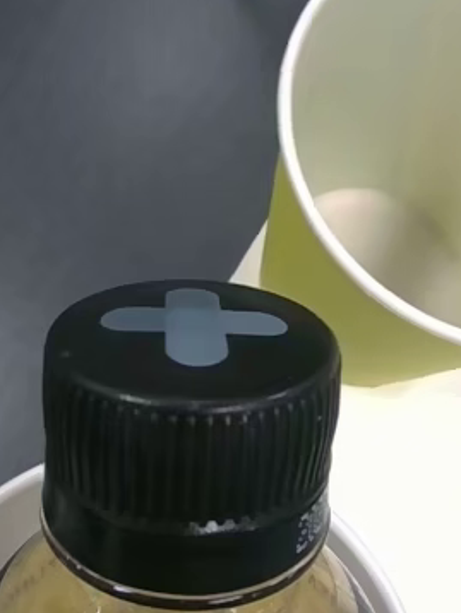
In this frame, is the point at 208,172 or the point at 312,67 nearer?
the point at 312,67

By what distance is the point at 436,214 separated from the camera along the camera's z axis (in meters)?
0.52

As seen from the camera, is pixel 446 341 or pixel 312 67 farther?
pixel 312 67

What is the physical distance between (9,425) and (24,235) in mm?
367

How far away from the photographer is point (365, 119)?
1.433 ft

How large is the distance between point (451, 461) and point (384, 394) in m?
0.07

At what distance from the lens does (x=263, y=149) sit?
1.39 metres

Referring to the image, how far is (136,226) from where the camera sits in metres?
1.32

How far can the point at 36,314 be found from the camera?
4.098 feet

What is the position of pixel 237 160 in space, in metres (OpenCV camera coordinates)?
(0.010, -0.281, 1.375)

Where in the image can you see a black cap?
(194, 418)

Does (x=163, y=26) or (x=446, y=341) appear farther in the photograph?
(x=163, y=26)

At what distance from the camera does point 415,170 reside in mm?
490

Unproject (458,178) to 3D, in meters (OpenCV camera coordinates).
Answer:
(0.149, -0.082, 0.474)

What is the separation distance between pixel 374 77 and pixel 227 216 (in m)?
0.94

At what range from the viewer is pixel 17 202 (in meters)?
1.31

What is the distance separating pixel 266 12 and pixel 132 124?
14.49 inches

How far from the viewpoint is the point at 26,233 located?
1295 mm
